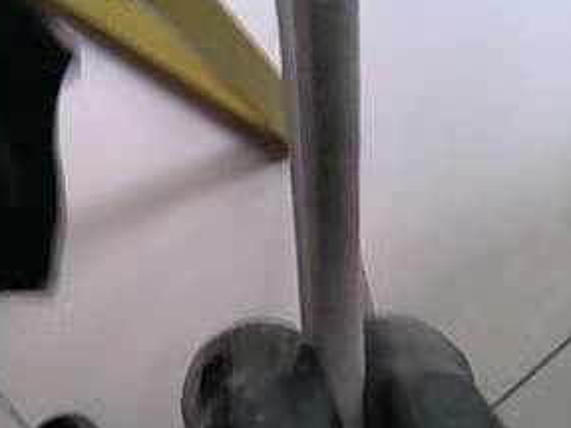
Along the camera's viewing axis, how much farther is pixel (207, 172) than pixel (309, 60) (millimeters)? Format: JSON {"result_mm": 570}
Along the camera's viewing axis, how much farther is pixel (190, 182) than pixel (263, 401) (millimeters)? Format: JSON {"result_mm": 573}
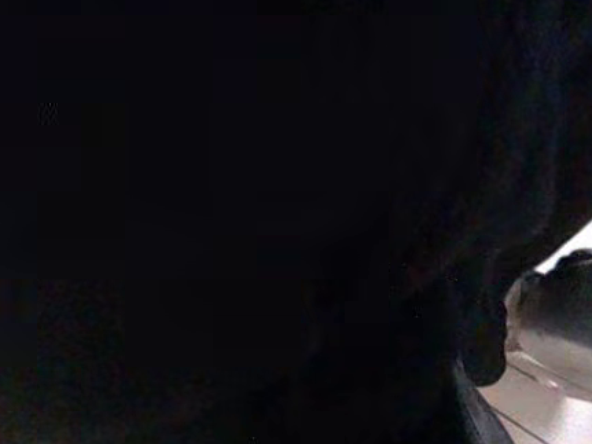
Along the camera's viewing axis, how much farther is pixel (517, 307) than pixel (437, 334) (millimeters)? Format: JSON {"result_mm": 243}
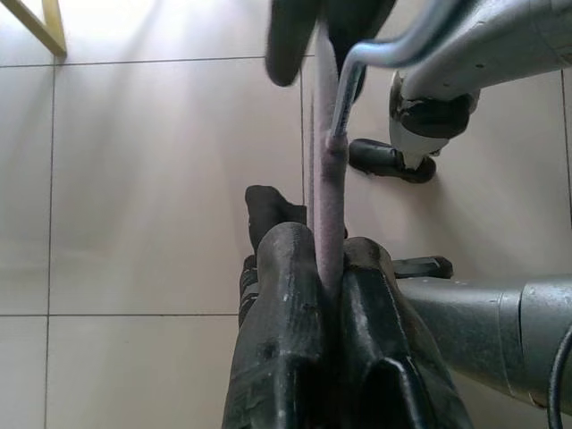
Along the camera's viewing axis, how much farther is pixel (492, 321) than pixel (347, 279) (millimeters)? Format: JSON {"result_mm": 193}
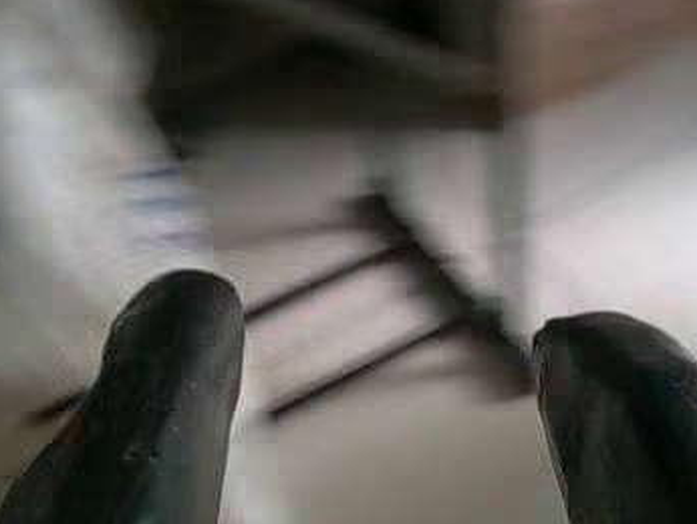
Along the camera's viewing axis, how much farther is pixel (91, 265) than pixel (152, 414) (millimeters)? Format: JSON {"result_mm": 304}
